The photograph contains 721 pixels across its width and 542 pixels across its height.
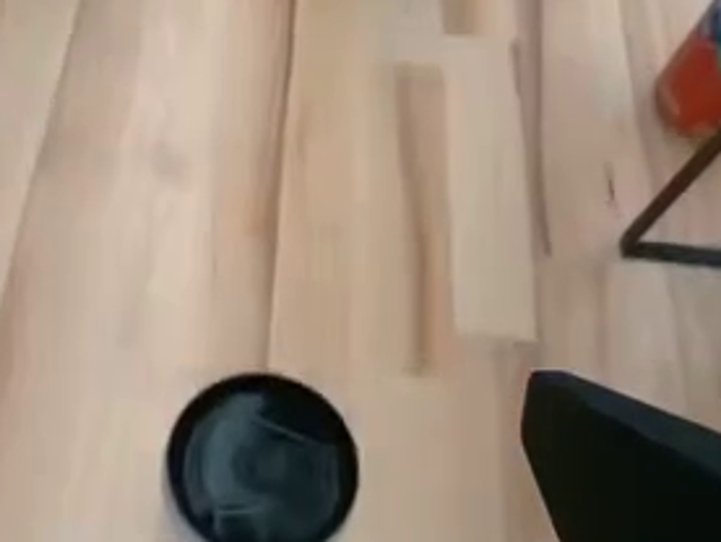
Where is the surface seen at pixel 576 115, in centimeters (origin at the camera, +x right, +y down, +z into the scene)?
(12.3, -9.2, 53.8)

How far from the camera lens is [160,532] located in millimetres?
373

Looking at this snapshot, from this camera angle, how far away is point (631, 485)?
0.095 meters

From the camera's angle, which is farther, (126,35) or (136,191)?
(126,35)

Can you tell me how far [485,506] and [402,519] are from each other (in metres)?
0.040

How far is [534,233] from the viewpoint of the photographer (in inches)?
19.34

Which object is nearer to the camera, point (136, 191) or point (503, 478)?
point (503, 478)

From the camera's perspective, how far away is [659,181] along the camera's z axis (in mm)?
524

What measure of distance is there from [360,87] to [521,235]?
129 millimetres

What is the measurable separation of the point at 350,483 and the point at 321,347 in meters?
0.194

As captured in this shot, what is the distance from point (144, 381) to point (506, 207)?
0.731 feet

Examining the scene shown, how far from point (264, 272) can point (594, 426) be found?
356 millimetres

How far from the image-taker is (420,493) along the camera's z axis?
40.8 cm

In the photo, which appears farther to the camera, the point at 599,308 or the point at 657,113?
the point at 657,113

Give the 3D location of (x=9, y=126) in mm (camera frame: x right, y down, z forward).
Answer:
(-202, -84, 461)

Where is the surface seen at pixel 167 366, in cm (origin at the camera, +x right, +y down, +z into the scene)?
(-9.6, 4.7, 41.2)

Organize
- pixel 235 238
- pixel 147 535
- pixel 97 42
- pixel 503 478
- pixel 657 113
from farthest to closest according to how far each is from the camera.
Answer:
1. pixel 657 113
2. pixel 97 42
3. pixel 235 238
4. pixel 503 478
5. pixel 147 535

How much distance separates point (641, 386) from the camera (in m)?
0.458

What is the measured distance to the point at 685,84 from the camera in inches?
20.52

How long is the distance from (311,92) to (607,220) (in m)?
0.180

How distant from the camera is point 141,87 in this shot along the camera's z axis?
491 mm

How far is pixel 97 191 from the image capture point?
451 mm

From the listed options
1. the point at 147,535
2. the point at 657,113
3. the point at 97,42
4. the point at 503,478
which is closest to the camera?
the point at 147,535
